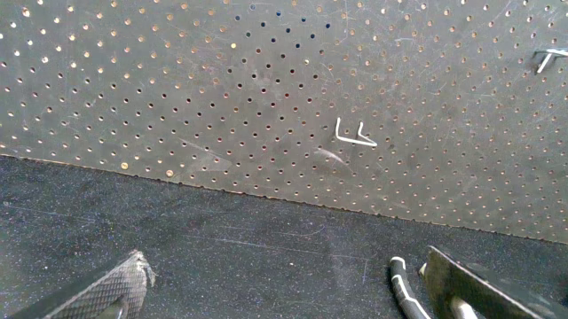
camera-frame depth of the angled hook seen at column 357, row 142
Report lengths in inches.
13.8 in

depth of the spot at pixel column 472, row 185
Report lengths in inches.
15.1 in

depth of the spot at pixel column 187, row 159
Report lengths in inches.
14.0 in

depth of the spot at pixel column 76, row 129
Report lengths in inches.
13.1 in

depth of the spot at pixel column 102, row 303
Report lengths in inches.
3.0 in

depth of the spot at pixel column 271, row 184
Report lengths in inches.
14.8 in

